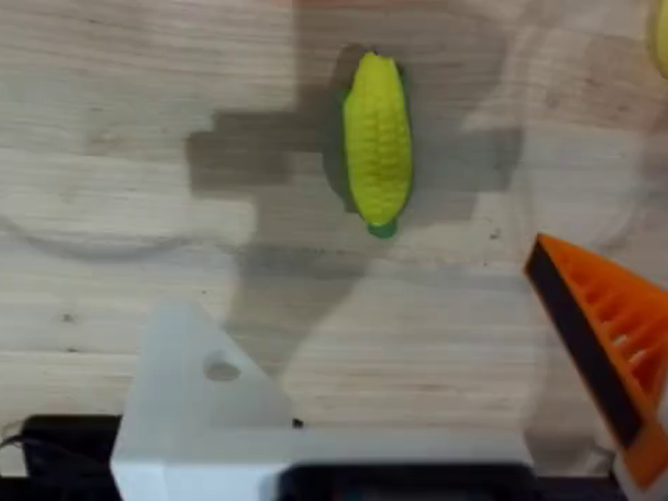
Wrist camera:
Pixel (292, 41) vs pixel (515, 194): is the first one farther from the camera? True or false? False.
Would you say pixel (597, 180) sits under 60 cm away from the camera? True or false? True.
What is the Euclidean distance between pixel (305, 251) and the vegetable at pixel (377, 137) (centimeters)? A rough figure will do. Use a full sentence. In the real scene, pixel (305, 251) and the vegetable at pixel (377, 137) are separated by 9 cm, point to point.
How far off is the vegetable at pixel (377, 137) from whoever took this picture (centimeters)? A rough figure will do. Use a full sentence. The vegetable at pixel (377, 137) lies at roughly 24 cm from the camera.
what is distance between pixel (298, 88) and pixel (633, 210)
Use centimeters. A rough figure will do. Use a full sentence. From pixel (298, 88) to pixel (633, 210) it is 22 cm.
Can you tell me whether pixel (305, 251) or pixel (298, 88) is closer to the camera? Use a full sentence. Of the two, pixel (305, 251) and pixel (298, 88), the one nearest the camera is pixel (298, 88).
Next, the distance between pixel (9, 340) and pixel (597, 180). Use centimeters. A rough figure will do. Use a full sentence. Pixel (9, 340) and pixel (597, 180) sit about 36 cm from each other.
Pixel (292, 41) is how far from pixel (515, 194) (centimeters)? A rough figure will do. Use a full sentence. A string stretched from pixel (515, 194) to pixel (292, 41) would measure 15 cm.
